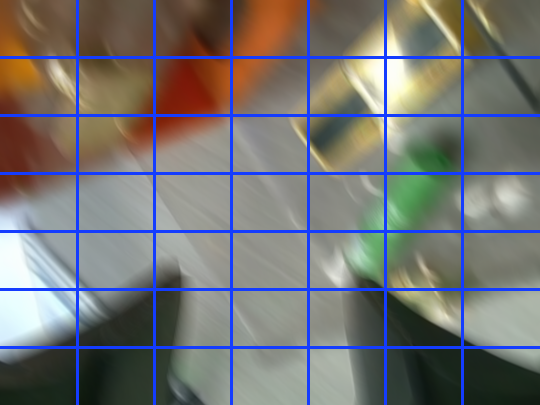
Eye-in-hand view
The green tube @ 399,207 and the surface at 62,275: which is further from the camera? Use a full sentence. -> Ranking the green tube @ 399,207 and the surface at 62,275 by depth, the farther comes out as the surface at 62,275.
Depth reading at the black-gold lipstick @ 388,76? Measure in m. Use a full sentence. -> From the lens, the black-gold lipstick @ 388,76 is about 0.170m away.
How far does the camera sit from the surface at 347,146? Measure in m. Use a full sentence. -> The surface at 347,146 lies at roughly 0.191m from the camera.
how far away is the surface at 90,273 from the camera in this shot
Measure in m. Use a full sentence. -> The range from the camera to the surface at 90,273 is 0.533m.
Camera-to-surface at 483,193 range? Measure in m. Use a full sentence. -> The surface at 483,193 has a depth from the camera of 0.189m.
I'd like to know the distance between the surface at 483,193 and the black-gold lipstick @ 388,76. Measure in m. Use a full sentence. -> The actual distance between the surface at 483,193 and the black-gold lipstick @ 388,76 is close to 0.063m.
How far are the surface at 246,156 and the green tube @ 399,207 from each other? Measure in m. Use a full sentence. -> The green tube @ 399,207 lies at a distance from the surface at 246,156 of about 0.113m.
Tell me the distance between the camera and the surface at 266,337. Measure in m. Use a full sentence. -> The range from the camera to the surface at 266,337 is 0.337m.
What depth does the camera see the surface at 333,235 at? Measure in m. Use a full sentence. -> The surface at 333,235 has a depth from the camera of 0.254m.
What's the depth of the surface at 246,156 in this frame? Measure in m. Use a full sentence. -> The depth of the surface at 246,156 is 0.278m.
